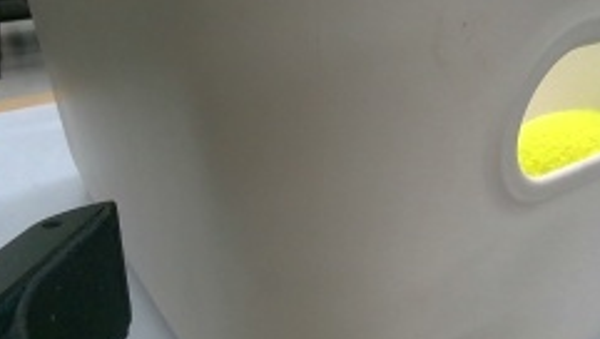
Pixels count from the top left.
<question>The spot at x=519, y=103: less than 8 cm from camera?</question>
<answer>No.</answer>
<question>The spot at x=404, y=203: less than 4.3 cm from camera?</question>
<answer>No.</answer>
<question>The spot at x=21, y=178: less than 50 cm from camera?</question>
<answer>Yes.</answer>
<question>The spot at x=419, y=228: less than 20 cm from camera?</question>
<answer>Yes.</answer>
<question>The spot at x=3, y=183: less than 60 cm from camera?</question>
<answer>Yes.</answer>
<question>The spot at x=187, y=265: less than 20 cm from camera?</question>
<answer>Yes.</answer>
